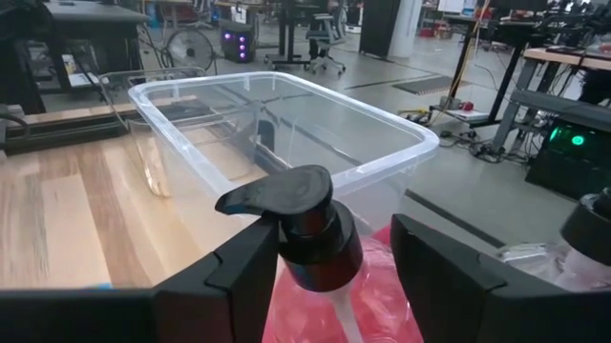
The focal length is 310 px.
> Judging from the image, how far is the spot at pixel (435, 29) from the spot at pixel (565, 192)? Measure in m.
Approximately 4.79 meters.
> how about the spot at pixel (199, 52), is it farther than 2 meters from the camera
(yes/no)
Yes.
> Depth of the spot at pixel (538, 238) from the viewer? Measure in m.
Approximately 1.64 meters.
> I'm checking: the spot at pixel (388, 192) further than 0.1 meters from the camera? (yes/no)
Yes.
